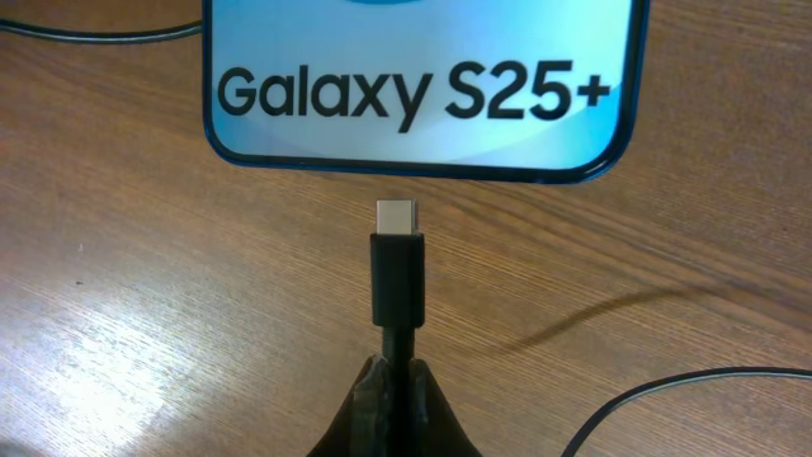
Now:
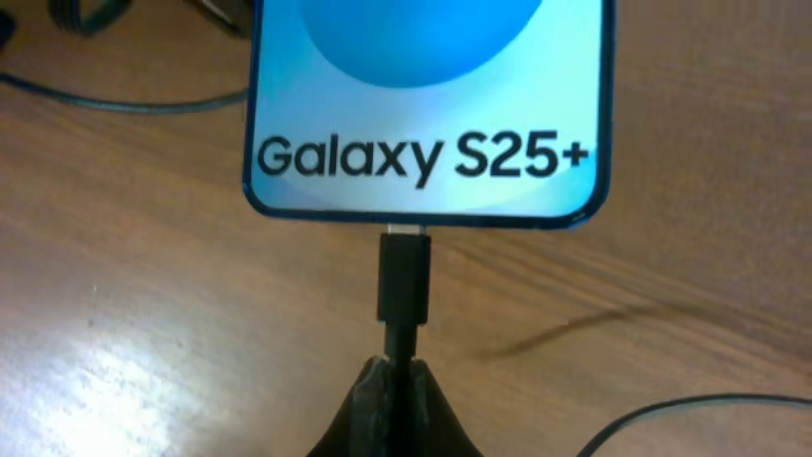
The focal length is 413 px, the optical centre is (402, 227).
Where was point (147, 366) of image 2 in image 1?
[138, 326]
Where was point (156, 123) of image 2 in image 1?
[137, 72]
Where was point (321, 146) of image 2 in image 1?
moved
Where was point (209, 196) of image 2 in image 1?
[195, 150]
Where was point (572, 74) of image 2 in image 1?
out of view
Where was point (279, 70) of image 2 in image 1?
out of view
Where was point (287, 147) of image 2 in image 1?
moved
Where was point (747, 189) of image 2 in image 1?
[771, 139]
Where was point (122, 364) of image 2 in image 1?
[112, 324]
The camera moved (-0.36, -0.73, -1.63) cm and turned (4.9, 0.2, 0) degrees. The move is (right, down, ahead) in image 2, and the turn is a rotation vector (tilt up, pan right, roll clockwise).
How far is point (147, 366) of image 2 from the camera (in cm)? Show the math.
In image 1: (138, 326)
Lens distortion: small
Without the rotation = (138, 326) rotated by (-4.9, -0.2, 0) degrees = (129, 365)
Disparity in x = 129 - 147 = -18 px
Pixels from centre = 129 - 402 = -273 px
Depth = (focal length × move right - pixels from centre × move ahead) / disparity = (413 × (-0.36) - (-273) × (-1.63)) / (-18) = (-148.68 - 444.99) / (-18) = -593.67 / (-18) = 33.0 cm
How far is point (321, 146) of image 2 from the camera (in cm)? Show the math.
In image 1: it moved, so can't triangulate
Depth by eye ≈ 8.0 cm
